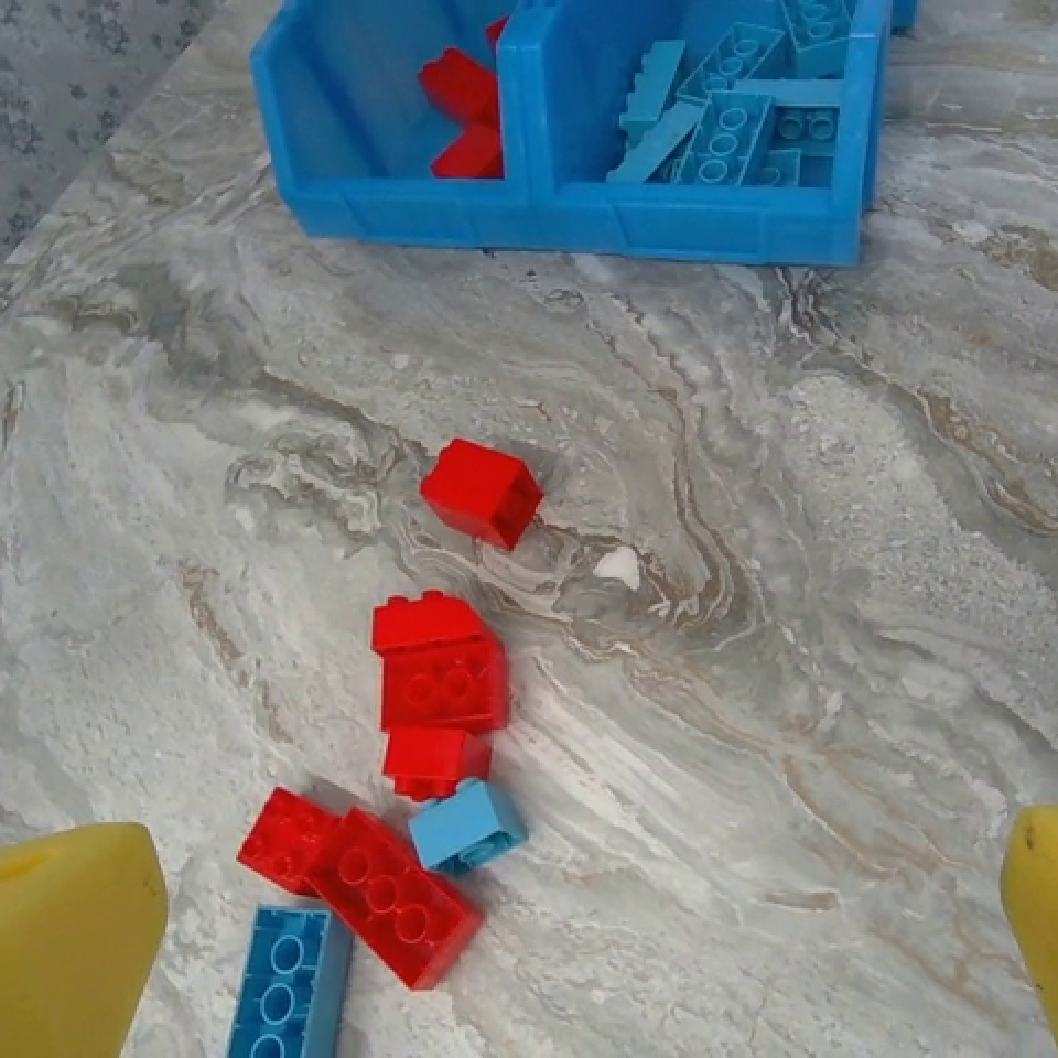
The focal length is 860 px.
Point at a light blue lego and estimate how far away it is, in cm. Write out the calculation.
Pixel: (298, 957)
Edge pixels: (244, 978), (342, 993)
Apparent span = √((342 − 244)² + (993 − 978)²) = 99 px
Real span ≈ 3.6 cm
Distance from the camera = focal length × real span ÷ apparent span = 860 × 3.6 ÷ 99 = 31.3 cm
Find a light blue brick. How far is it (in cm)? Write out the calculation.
Pixel: (754, 49)
Edge pixels: (690, 74), (785, 39)
Apparent span = √((785 − 690)² + (74 − 39)²) = 101 px
Real span ≈ 5.4 cm
Distance from the camera = focal length × real span ÷ apparent span = 860 × 5.4 ÷ 101 = 46.0 cm
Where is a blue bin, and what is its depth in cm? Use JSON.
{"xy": [358, 133], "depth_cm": 50.1}
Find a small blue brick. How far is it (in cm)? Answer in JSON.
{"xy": [655, 78], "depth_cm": 46.2}
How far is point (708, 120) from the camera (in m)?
0.419
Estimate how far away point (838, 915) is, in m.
0.292
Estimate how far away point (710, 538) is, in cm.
36.9
